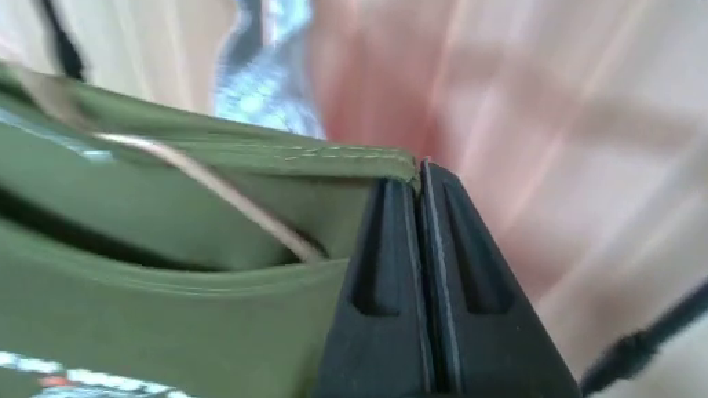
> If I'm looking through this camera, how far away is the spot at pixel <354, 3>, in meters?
0.516m, roughly.
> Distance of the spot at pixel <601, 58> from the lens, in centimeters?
43.6cm.
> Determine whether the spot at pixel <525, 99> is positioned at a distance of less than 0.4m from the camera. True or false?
false
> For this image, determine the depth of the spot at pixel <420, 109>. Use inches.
About 23.0in from the camera.
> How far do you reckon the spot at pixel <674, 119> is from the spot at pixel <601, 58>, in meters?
Roughly 0.103m in a straight line.
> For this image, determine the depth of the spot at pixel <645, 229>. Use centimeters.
Its depth is about 55.8cm.
